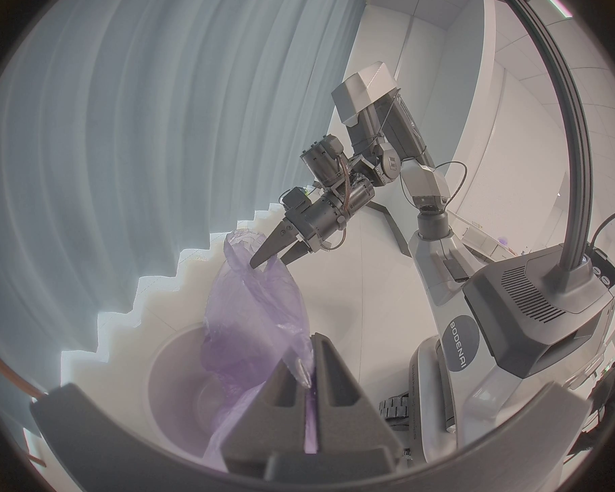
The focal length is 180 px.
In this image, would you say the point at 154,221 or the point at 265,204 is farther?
the point at 265,204

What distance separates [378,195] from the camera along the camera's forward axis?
2107 millimetres

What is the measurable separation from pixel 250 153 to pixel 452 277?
90.6cm

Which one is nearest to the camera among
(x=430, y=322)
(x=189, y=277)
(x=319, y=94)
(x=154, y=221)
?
(x=154, y=221)

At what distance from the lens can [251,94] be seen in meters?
0.55

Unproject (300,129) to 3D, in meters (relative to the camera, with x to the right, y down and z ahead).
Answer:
(-0.047, -0.852, 1.136)

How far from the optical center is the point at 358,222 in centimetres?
157.5

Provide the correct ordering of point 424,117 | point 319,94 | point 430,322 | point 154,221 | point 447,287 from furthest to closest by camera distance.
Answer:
point 424,117
point 319,94
point 430,322
point 154,221
point 447,287

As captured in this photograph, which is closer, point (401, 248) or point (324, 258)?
point (324, 258)

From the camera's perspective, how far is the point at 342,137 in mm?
1834

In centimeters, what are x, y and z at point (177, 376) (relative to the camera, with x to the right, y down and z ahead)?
(-21.8, 21.9, 20.7)

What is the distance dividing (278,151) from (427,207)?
3.098 ft

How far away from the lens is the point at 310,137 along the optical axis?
1.38 metres

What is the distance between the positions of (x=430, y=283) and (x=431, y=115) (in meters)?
2.03

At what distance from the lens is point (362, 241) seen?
1.28 m

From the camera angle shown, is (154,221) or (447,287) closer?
(447,287)

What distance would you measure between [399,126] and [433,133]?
64.28 inches

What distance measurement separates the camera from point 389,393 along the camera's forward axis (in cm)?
40.4

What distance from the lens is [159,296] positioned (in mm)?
478

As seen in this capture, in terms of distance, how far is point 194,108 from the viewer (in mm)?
404

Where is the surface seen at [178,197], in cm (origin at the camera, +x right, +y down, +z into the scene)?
(-45.6, -17.1, 52.4)

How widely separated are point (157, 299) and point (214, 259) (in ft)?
0.98

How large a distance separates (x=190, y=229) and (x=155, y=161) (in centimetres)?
33.1
